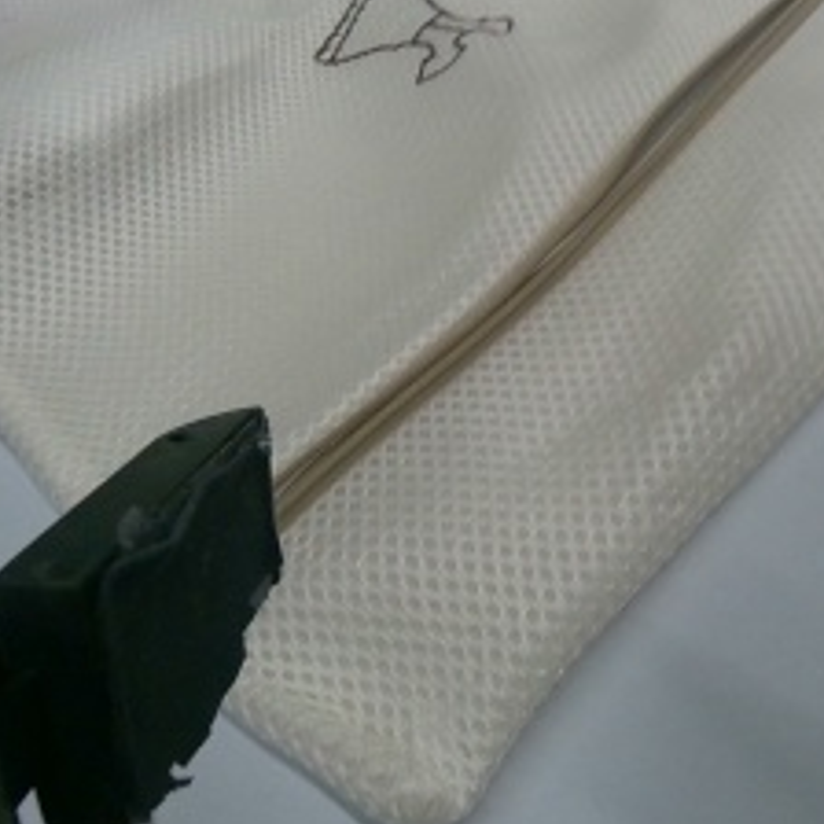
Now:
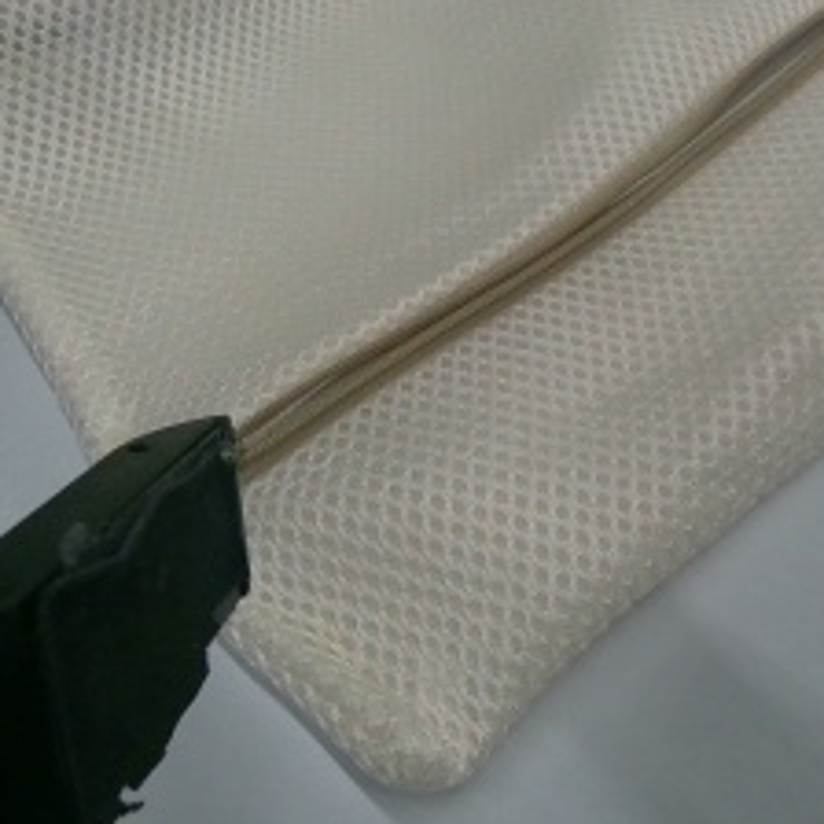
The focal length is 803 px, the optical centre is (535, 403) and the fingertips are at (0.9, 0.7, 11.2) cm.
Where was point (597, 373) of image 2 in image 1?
[545, 421]
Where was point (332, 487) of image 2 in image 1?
[316, 563]
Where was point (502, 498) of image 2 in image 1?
[469, 549]
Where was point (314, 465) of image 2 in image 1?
[298, 546]
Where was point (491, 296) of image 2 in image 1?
[441, 365]
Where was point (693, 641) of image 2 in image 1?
[662, 654]
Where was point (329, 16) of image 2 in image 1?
[272, 136]
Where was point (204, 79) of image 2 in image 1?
[166, 211]
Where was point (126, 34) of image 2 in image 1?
[91, 185]
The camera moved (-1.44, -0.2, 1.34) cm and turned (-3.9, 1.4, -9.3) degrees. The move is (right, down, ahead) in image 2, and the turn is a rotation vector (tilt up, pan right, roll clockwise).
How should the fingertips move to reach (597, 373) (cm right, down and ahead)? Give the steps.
Same point in image 1: (545, 421)
Lens distortion: small
Corrected for the turn = (545, 421) rotated by (3.9, -1.4, 9.3) degrees = (527, 366)
Shift in x = 527 - 597 = -70 px
Pixels from centre = 527 - 535 = -8 px
Depth = (focal length * move right - pixels from centre * move ahead) / shift = (803 * (-1.44) - (-8) * 1.34) / (-70) = (-1156.32 - (-10.72)) / (-70) = -1145.6 / (-70) = 16.4 cm
Right of the camera = (x - centre x) * depth / focal length = (597 - 535) * 16.4 / 803 = 1.3 cm
Down from the camera = (y - centre y) * depth / focal length = (373 - 403) * 16.4 / 803 = -0.6 cm
Offset = (right, down, depth) - fingertips = (1.3, -0.6, 16.4) - (0.9, 0.7, 11.2) = (0.4, -1.3, 5.2) cm
Between the fingers? no
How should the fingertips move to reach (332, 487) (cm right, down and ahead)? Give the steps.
Same point in image 1: (316, 563)
Lens distortion: small
Corrected for the turn = (316, 563) rotated by (3.9, -1.4, 9.3) degrees = (278, 469)
Shift in x = 278 - 332 = -54 px
Pixels from centre = 278 - 535 = -257 px
Depth = (focal length * move right - pixels from centre * move ahead) / shift = (803 * (-1.44) - (-257) * 1.34) / (-54) = (-1156.32 - (-344.38)) / (-54) = -811.94 / (-54) = 15.0 cm
Right of the camera = (x - centre x) * depth / focal length = (332 - 535) * 15.0 / 803 = -3.8 cm
Down from the camera = (y - centre y) * depth / focal length = (487 - 403) * 15.0 / 803 = 1.6 cm
Offset = (right, down, depth) - fingertips = (-3.8, 1.6, 15.0) - (0.9, 0.7, 11.2) = (-4.7, 0.9, 3.8) cm
Between the fingers? no
